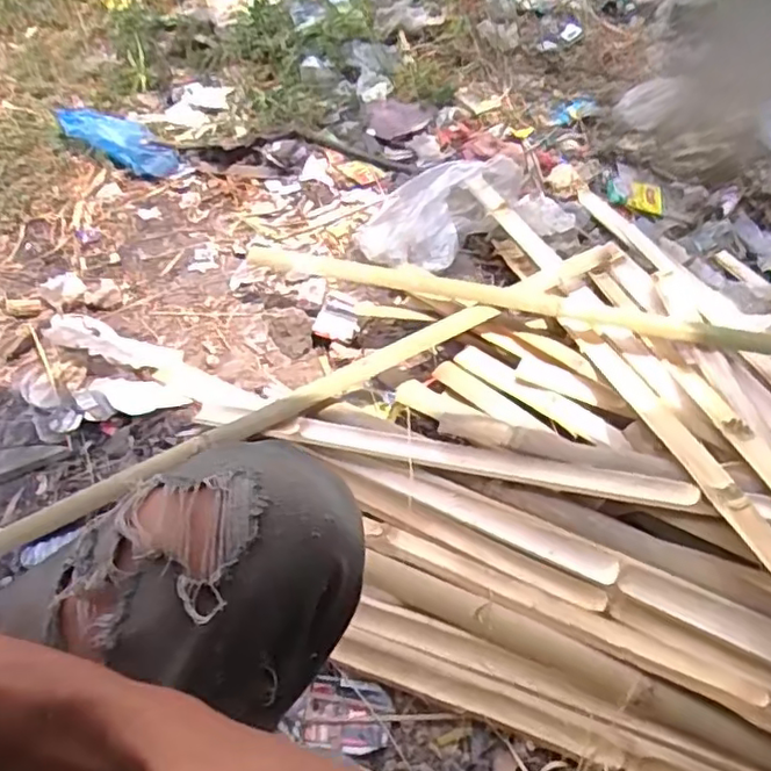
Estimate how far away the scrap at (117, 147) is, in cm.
134.1
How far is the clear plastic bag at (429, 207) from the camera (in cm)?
124.2
